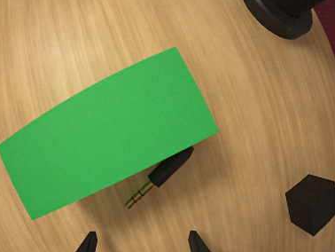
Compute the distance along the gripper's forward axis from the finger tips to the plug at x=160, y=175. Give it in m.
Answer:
0.015 m
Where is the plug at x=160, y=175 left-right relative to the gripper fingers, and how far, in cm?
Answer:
1.3 cm to the right
